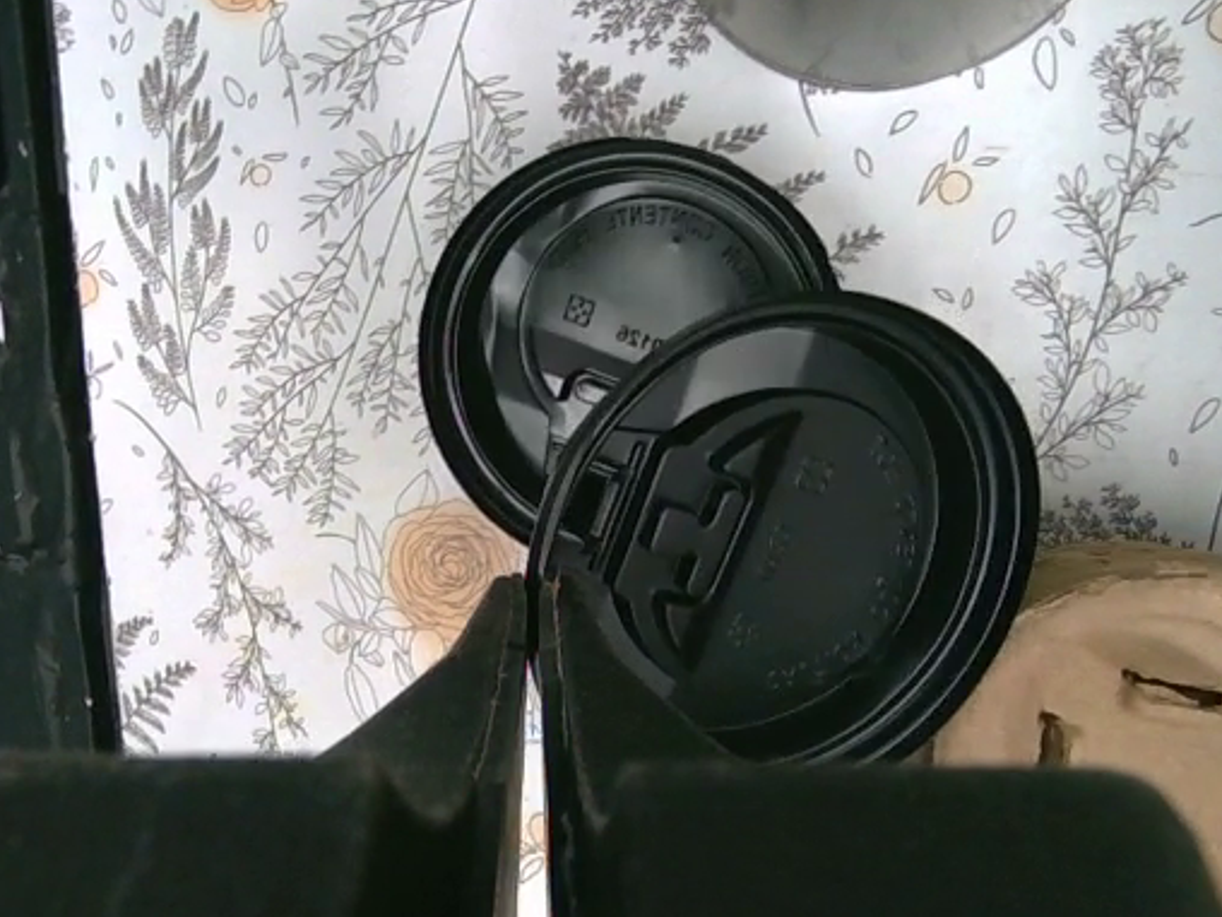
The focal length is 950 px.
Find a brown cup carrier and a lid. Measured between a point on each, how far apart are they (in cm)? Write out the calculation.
Brown cup carrier: at (1155, 663), depth ≈ 17.9 cm
Lid: at (621, 241), depth ≈ 20.7 cm
Difference across the image ≈ 13.3 cm
Depth difference = 20.7 − 17.9 = 2.8 cm
Distance = √(difference across the image² + depth difference²) = √(13.3² + 2.8²) = 13.6 cm
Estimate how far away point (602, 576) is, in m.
0.15
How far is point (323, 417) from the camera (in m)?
0.27
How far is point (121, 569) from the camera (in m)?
0.29
